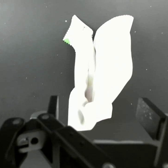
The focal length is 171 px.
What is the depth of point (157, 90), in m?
0.260
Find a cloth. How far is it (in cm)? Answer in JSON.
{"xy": [113, 58], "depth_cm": 21.5}
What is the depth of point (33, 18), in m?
0.265
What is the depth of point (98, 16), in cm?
24.8
